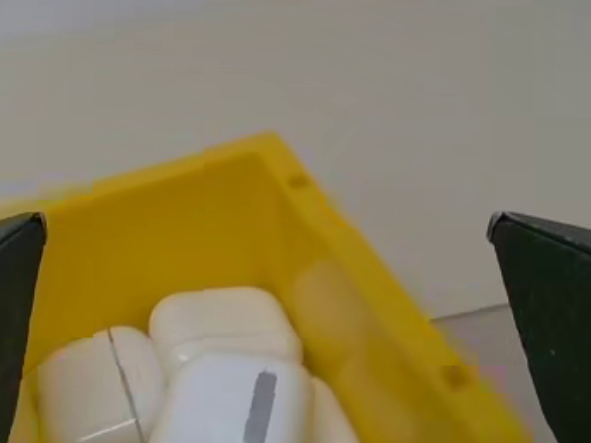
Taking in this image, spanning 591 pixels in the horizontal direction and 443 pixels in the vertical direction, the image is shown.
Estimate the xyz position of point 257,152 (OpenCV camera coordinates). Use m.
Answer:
(-0.013, -0.023, 0.224)

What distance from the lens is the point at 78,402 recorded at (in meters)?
0.210

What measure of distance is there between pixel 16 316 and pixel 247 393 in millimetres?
130

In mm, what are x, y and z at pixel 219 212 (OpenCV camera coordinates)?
(-26, -3, 228)

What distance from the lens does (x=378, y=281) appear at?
0.587ft

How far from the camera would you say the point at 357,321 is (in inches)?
7.21

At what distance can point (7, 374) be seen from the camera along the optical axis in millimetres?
77

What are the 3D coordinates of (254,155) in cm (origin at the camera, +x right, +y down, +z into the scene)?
(-1.4, -2.2, 22.4)

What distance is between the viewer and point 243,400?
0.662 ft

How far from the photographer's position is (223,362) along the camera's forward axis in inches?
8.30

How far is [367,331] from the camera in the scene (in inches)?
7.04

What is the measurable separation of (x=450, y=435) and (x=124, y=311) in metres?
0.121

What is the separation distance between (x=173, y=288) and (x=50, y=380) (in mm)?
51

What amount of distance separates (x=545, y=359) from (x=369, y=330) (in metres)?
0.088

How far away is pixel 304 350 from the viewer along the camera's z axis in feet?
0.732

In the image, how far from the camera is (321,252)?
19.5 cm
